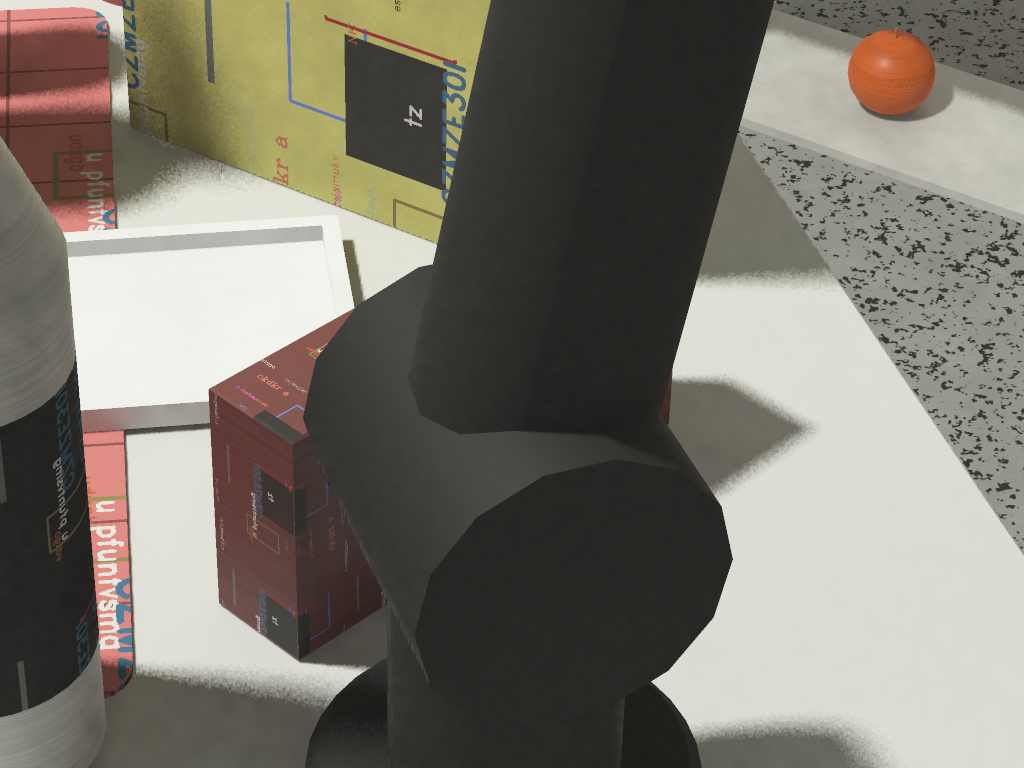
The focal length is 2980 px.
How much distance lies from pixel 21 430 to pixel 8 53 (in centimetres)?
47.8

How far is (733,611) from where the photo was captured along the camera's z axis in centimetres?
102.1

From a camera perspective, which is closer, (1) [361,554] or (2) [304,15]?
(1) [361,554]

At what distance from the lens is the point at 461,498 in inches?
31.04

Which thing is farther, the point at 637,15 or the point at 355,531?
the point at 355,531

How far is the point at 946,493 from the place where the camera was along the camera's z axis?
1.075 metres

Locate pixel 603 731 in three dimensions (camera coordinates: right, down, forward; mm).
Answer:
(27, 102, 879)

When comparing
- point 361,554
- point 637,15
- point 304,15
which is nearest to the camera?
point 637,15

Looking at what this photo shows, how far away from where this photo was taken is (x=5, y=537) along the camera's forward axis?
0.872 m

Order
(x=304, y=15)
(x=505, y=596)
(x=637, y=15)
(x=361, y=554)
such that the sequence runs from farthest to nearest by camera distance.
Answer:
(x=304, y=15) > (x=361, y=554) > (x=505, y=596) > (x=637, y=15)

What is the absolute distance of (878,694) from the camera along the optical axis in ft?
3.248

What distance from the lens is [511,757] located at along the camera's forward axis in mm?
865

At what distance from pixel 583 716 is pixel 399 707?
0.183 ft

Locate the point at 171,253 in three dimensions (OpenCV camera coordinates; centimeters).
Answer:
(-13.4, -5.1, 117.5)

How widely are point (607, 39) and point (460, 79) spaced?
411mm

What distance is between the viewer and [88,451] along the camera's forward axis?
1.080 metres

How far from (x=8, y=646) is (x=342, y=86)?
0.352m

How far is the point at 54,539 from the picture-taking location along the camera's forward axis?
0.887 meters

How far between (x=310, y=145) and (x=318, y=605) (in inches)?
10.75

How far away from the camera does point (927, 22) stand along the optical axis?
3.058 meters

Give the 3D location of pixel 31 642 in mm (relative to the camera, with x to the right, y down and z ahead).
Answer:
(-145, 78, 901)

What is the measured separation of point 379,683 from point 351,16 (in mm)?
321

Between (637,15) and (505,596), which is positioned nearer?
(637,15)
